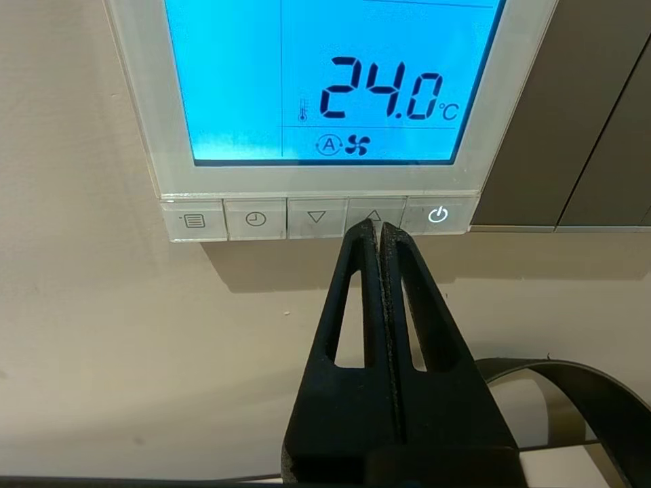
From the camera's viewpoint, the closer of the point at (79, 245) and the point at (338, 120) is the point at (338, 120).
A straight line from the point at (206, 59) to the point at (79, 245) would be 9 centimeters long.
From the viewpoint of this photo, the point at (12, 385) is 20 centimeters away.
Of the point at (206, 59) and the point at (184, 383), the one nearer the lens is the point at (206, 59).
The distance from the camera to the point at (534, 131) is 11 centimeters.
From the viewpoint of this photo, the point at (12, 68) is 10 centimeters away.
